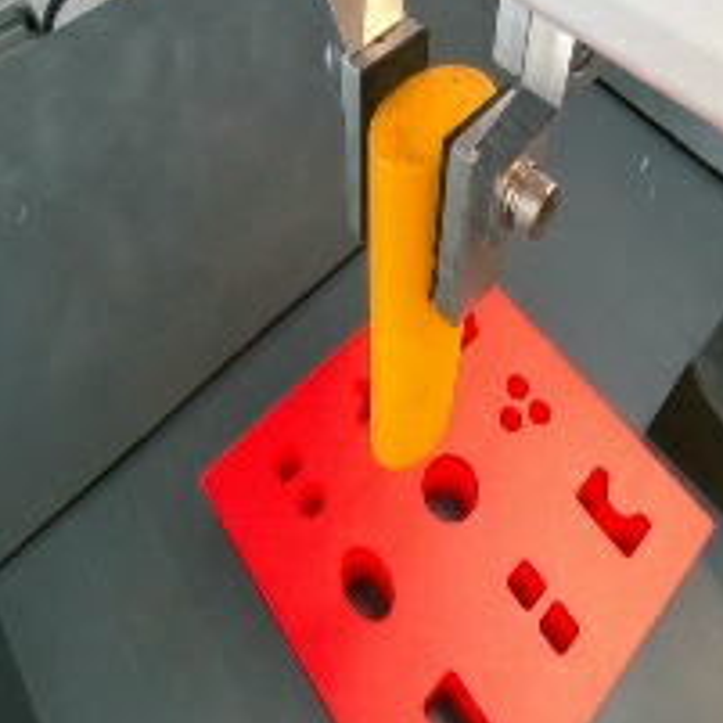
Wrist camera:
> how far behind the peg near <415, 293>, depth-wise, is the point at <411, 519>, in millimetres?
approx. 204 mm
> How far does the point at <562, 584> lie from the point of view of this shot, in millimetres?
approx. 325 mm
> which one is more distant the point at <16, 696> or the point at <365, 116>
the point at <16, 696>
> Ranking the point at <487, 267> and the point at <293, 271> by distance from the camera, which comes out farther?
the point at <293, 271>
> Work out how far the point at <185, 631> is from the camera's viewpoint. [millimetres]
approx. 372 mm
